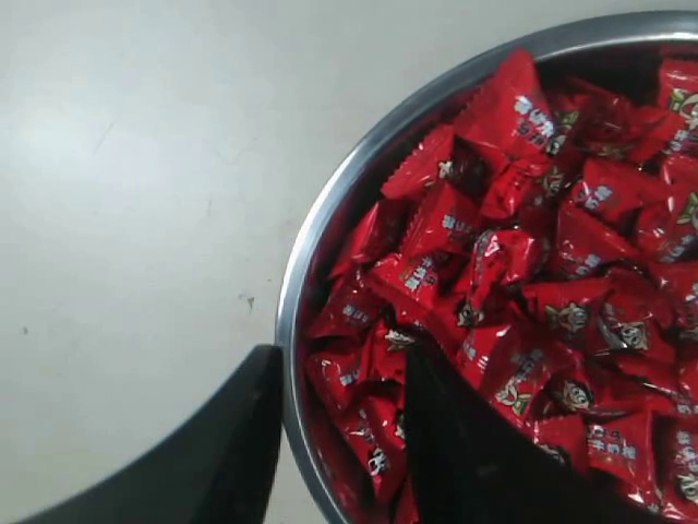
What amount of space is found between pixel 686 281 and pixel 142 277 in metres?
0.222

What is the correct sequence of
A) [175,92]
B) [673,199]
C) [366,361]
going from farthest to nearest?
[175,92], [366,361], [673,199]

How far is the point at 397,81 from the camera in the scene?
206mm

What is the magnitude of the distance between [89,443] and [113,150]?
0.513 feet

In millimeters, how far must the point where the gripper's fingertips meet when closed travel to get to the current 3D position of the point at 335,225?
81

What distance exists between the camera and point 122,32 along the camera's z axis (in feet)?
0.745

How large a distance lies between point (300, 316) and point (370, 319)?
2.9cm

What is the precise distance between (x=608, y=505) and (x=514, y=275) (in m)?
0.122

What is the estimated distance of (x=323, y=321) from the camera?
19.8cm

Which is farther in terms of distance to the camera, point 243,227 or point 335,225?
point 243,227

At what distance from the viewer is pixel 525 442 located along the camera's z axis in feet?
0.263

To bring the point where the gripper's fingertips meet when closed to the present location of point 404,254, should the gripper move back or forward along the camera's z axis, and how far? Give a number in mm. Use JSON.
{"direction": "forward", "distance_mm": 75}

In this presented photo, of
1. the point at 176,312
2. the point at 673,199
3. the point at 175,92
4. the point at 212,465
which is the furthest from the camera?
the point at 176,312

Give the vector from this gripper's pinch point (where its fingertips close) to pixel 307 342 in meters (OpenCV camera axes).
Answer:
(-0.015, 0.007, 0.085)

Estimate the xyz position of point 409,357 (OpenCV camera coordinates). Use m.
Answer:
(0.013, 0.025, 0.112)

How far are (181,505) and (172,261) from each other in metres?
0.198

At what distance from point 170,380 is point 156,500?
21.5 cm

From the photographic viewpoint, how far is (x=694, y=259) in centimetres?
18.2

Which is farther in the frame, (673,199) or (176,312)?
(176,312)

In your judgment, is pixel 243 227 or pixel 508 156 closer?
pixel 508 156

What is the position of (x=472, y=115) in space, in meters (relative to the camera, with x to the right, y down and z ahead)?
(0.037, -0.036, 0.158)

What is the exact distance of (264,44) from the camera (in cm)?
21.5

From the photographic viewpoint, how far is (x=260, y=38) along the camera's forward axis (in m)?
0.215

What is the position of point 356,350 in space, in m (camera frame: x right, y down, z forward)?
(0.004, 0.044, 0.213)

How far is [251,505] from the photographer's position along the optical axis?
0.283 ft

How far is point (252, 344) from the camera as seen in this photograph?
24.8 centimetres

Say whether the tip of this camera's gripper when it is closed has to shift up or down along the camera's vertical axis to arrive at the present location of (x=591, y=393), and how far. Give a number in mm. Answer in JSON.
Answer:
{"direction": "down", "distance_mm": 23}
